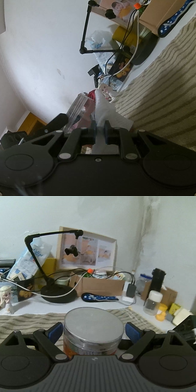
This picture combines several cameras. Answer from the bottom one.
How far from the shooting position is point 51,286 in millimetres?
479

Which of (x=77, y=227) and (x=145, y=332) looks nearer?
(x=145, y=332)

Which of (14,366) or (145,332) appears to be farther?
(145,332)

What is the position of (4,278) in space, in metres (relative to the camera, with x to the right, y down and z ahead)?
(-0.340, -0.060, 0.301)

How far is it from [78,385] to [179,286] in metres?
0.74

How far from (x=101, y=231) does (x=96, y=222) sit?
0.07 meters

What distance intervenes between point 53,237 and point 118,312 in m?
0.49

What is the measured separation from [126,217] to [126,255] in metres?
0.30

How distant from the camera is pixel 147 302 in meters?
0.50

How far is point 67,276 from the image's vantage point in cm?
57.0

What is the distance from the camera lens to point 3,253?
40.6 centimetres

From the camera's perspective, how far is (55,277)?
546 millimetres

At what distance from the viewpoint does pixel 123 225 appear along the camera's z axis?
683 millimetres

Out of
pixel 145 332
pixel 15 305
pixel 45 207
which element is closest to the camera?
pixel 145 332

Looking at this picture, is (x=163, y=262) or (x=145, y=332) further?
(x=163, y=262)

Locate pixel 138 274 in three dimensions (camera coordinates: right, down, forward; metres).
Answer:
(0.326, -0.158, 0.857)

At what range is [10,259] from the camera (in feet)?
1.26

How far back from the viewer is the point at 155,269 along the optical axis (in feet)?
1.67

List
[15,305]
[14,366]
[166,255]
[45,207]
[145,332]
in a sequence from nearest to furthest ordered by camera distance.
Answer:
[14,366] < [145,332] < [15,305] < [45,207] < [166,255]

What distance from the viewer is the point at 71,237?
0.52 meters

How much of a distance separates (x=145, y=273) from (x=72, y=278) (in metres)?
0.55

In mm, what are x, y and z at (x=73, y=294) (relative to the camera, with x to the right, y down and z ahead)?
(-106, 2, 481)

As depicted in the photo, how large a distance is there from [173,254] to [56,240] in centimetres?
71.5
